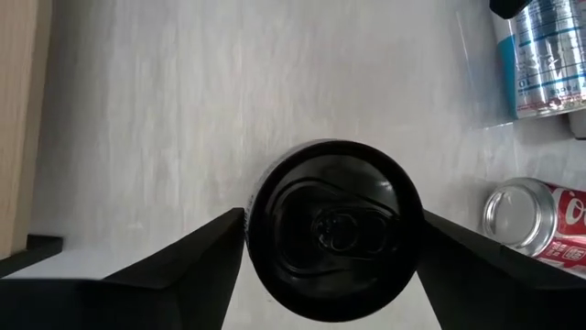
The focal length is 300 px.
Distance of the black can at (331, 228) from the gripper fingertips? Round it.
2 cm
